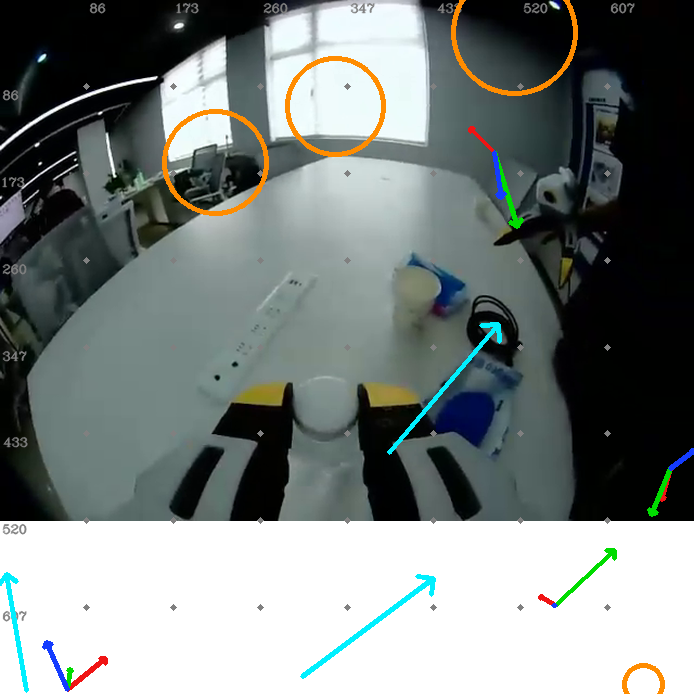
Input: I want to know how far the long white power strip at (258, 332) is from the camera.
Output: ~0.356m.
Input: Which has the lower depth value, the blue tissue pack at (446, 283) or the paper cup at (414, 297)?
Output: The paper cup.
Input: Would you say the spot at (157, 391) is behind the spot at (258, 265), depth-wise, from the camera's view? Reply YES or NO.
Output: NO.
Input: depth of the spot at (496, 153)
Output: ~1.445m.
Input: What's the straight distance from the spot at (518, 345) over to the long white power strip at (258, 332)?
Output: ~0.447m.
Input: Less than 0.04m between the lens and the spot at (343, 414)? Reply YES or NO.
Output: NO.
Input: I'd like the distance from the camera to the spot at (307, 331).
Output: ~0.358m.
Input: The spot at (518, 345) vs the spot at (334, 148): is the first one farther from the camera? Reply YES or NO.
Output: NO.
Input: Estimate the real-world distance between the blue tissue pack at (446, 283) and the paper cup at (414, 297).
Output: ~0.135m.
